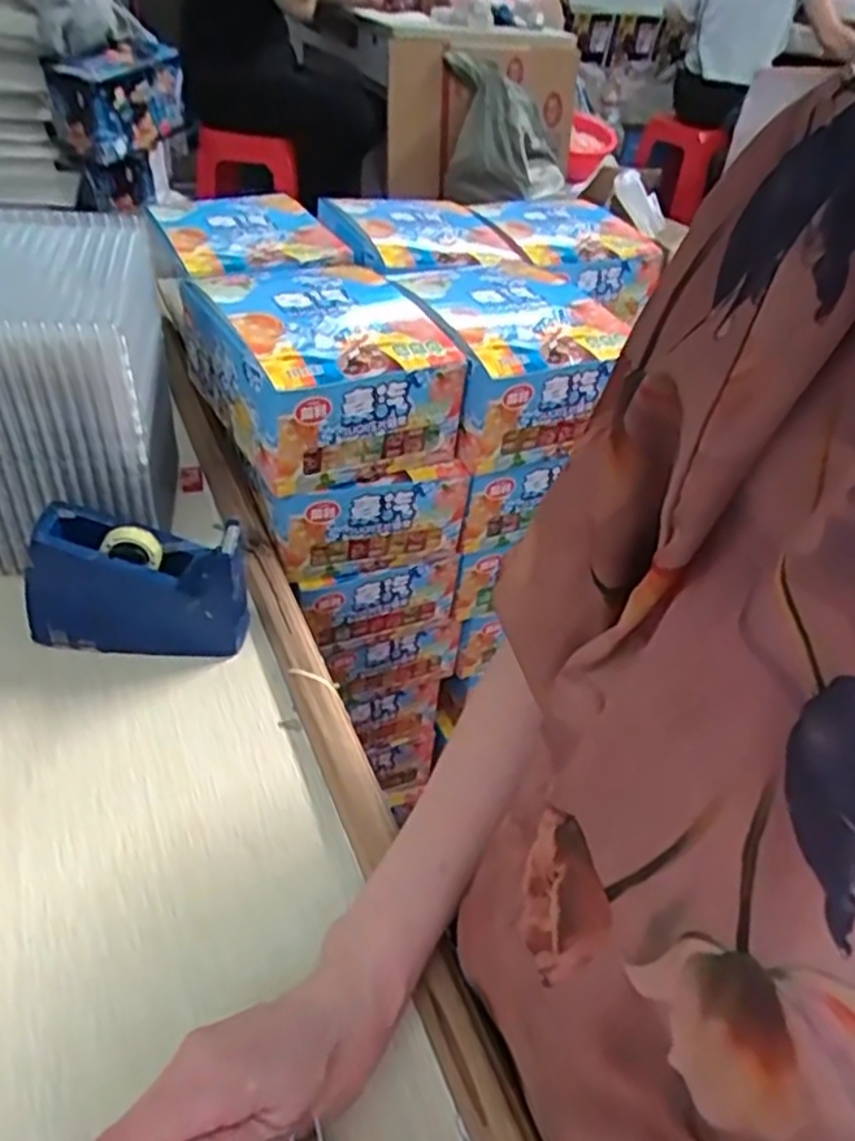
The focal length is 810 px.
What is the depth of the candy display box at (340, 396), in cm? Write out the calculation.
Edge pixels: (190, 365), (466, 365)
Physical span ≈ 21.9 cm
Span in pixels = 466 - 190 = 276 px
Depth = focal length · physical span / span in pixels = 810 · 21.9 / 276 = 64.3 cm
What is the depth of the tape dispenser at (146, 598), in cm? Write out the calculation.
Edge pixels: (24, 573), (248, 598)
Physical span ≈ 15.0 cm
Span in pixels = √((248 - 24)² + (598 - 573)²) = 225 px
Depth = focal length · physical span / span in pixels = 810 · 15.0 / 225 = 54.0 cm
